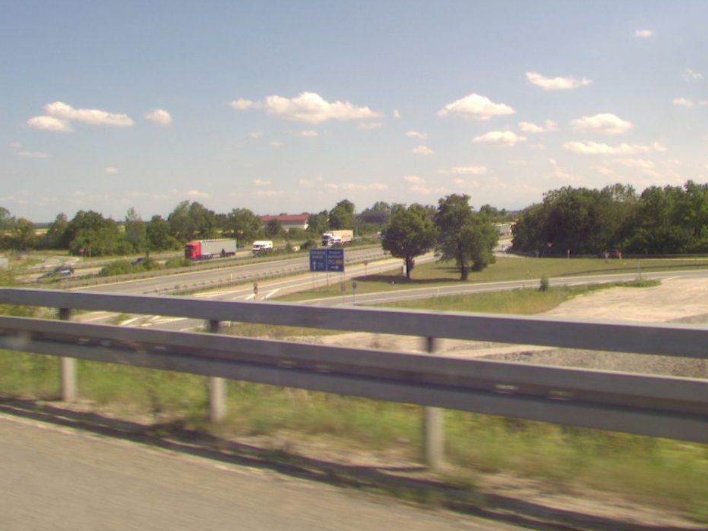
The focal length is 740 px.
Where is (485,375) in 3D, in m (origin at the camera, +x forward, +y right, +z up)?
(36.09, 6.47, -5.10)

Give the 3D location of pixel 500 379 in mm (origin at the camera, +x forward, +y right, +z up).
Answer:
(35385, 7039, -5235)

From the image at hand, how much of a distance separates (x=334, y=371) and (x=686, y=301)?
54695 mm

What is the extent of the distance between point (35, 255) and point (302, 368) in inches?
882

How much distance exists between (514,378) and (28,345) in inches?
1194

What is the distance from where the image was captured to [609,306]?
75.0 meters

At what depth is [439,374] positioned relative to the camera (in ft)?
125

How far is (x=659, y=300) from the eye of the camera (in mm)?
78248

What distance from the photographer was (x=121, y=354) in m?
6.21

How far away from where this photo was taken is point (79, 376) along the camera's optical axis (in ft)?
26.3

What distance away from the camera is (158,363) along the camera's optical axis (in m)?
5.94

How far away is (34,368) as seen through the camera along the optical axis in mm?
8531

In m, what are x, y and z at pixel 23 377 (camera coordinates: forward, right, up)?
(7.86, -3.37, -1.10)

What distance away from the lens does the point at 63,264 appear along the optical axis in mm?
13320

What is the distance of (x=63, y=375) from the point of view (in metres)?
7.22
